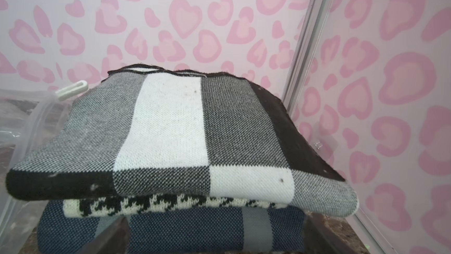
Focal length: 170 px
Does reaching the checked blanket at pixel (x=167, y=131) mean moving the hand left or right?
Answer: Left
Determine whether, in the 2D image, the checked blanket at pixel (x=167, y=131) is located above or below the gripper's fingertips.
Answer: Above
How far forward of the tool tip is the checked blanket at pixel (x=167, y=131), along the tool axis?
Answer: Roughly 9.3 centimeters
